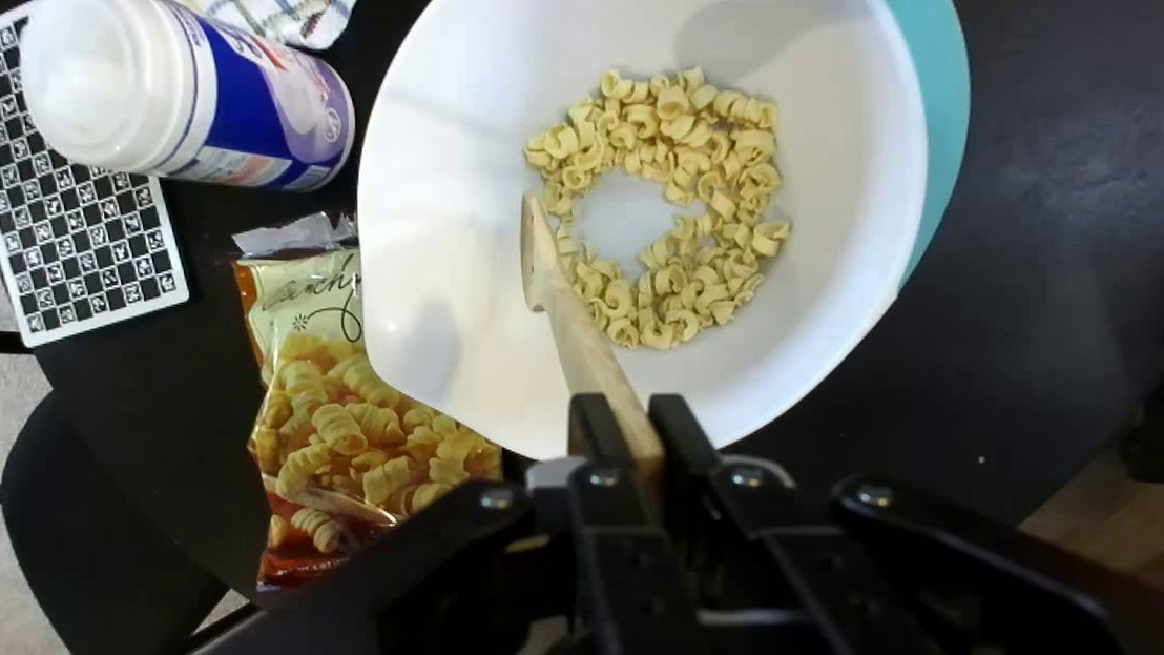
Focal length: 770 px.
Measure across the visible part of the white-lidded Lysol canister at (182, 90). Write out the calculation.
Actual size ≈ 22.4 cm
Edges: (21, 68), (353, 115)
Size in pixels = √((353 - 21)² + (115 - 68)²) = 335 px
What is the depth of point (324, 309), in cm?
56.3
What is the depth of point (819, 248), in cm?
44.0
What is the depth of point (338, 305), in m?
0.562
